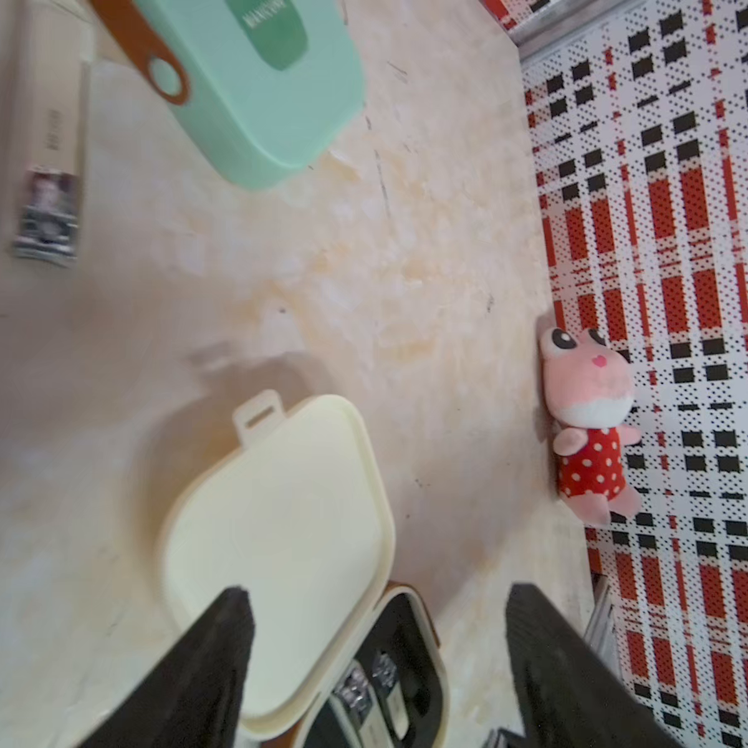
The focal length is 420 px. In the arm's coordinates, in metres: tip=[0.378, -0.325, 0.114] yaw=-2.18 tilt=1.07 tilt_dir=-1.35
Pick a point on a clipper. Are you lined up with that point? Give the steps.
Clipper: pixel (48, 128)
Going straight down, the gripper lands at: (175, 559)
Gap right in the picture ≈ -0.060 m
Gap up in the picture ≈ 0.128 m
Picture right, in the arm's axes = (cos(yaw), sin(yaw)) = (cos(-2.18), sin(-2.18)) = (-0.572, -0.820)
Picture up, in the arm's axes = (-sin(yaw), cos(yaw)) = (0.820, -0.572)
Move = gap right × picture right + gap up × picture up = -0.060 × (-0.572, -0.820) + 0.128 × (0.820, -0.572) = (0.139, -0.024) m
Target = tip + move = (0.378, -0.325) + (0.139, -0.024) = (0.517, -0.349) m
Distance to move = √(0.139² + (-0.024)²) = 0.141 m
Lined up (within 0.02 m)? 0.141 ≥ 0.02, so no
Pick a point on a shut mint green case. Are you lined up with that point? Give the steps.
Shut mint green case: pixel (252, 83)
Going straight down, the gripper lands at: (175, 559)
Gap right in the picture ≈ -0.005 m (measured parallel to the ground, though from here the point appears right of the landing spot)
Gap up in the picture ≈ 0.172 m
Picture right, in the arm's axes = (cos(yaw), sin(yaw)) = (cos(-2.18), sin(-2.18)) = (-0.572, -0.820)
Picture up, in the arm's axes = (-sin(yaw), cos(yaw)) = (0.820, -0.572)
Move = gap right × picture right + gap up × picture up = -0.005 × (-0.572, -0.820) + 0.172 × (0.820, -0.572) = (0.144, -0.094) m
Target = tip + move = (0.378, -0.325) + (0.144, -0.094) = (0.522, -0.419) m
Distance to move = √(0.144² + (-0.094)²) = 0.172 m
Lined up (within 0.02 m)? 0.172 ≥ 0.02, so no
